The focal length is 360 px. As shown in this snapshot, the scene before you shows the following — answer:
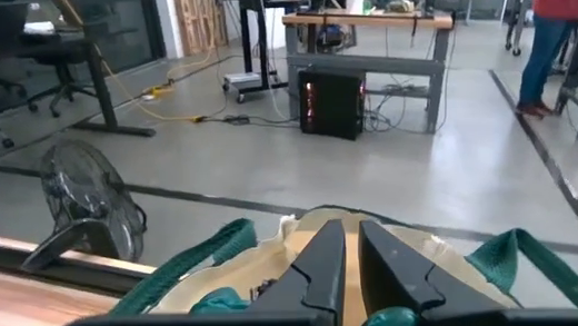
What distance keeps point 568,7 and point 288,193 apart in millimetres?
2641

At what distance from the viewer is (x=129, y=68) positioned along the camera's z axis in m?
4.86

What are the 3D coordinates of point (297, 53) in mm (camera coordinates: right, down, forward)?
(73, -856, 2853)

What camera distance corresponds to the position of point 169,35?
17.200 ft

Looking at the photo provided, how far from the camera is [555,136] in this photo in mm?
2673

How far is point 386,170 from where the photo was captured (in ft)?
7.63

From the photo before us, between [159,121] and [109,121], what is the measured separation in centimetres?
38.1

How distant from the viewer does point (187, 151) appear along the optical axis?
8.882 ft

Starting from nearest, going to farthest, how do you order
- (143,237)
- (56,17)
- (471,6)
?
(143,237), (56,17), (471,6)

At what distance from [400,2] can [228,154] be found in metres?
1.75

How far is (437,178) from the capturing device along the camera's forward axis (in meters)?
2.21

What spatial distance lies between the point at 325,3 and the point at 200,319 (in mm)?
3226

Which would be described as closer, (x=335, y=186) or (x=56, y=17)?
(x=335, y=186)

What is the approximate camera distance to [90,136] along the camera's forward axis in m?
3.03

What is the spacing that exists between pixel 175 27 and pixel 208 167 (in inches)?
137.31

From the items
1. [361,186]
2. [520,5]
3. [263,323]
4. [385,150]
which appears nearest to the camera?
[263,323]

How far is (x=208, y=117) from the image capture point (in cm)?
328.9

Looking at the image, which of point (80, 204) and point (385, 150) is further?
point (385, 150)

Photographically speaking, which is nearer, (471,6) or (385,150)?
(385,150)

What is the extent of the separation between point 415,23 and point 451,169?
41.45 inches

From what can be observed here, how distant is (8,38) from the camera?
227.1 centimetres

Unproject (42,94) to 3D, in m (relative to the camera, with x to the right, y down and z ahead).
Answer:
(-2.350, -0.659, 3.672)

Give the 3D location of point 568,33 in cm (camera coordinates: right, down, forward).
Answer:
(232.0, -107.5, 278.5)
